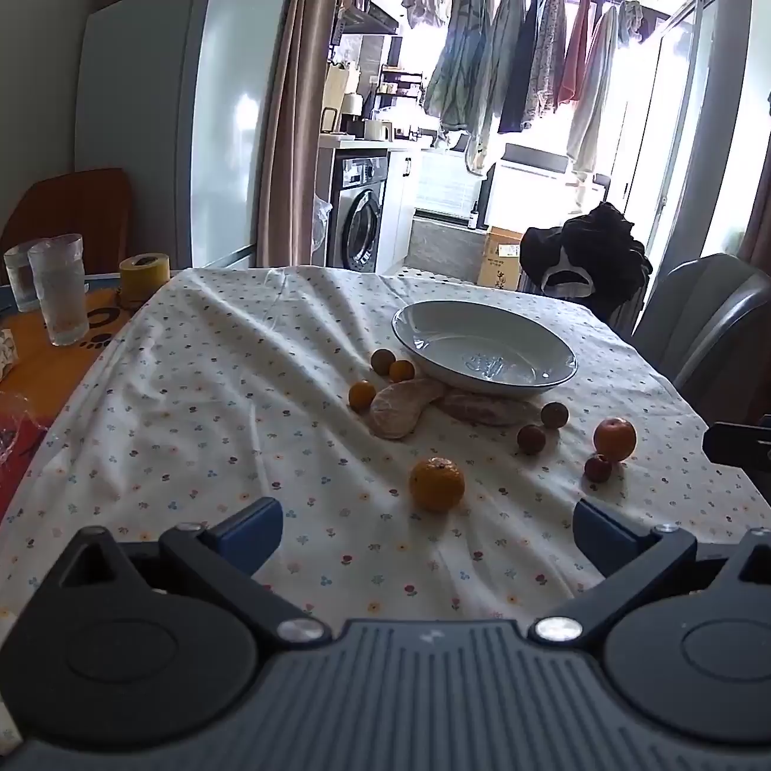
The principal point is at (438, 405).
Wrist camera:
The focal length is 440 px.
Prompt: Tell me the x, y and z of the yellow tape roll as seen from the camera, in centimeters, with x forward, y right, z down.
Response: (51.1, -40.2, -17.2)

